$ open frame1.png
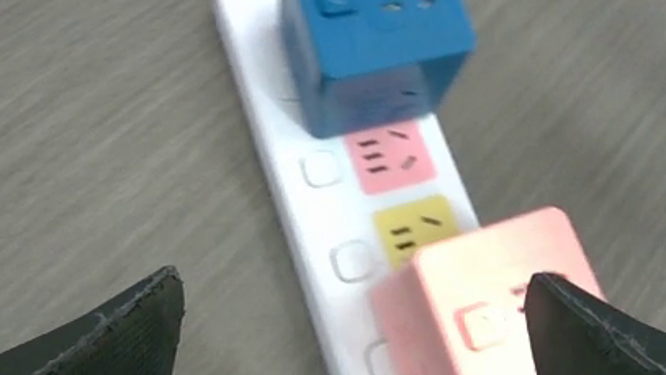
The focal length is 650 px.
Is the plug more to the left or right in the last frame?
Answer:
right
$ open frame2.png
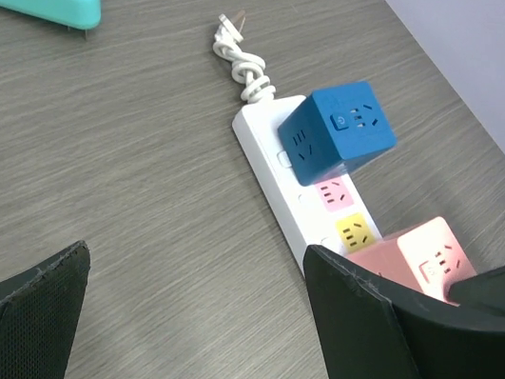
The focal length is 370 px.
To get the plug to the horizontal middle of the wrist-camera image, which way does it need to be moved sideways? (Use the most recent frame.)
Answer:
left
